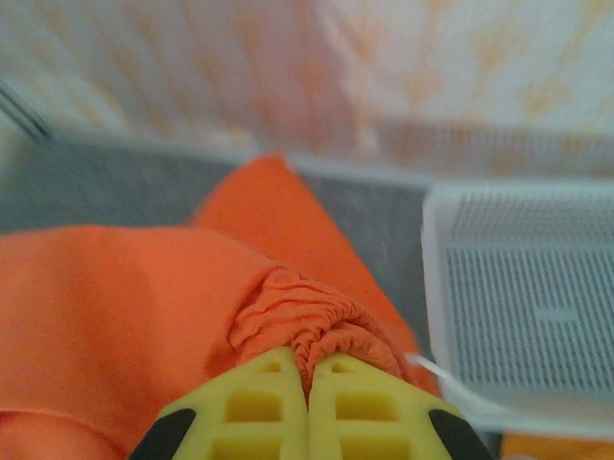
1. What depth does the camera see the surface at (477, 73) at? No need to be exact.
Approximately 428 mm
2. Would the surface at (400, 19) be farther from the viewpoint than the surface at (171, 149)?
No
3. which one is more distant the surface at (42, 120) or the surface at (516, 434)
The surface at (42, 120)
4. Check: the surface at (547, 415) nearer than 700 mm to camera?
Yes
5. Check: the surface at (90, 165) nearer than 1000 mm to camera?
Yes
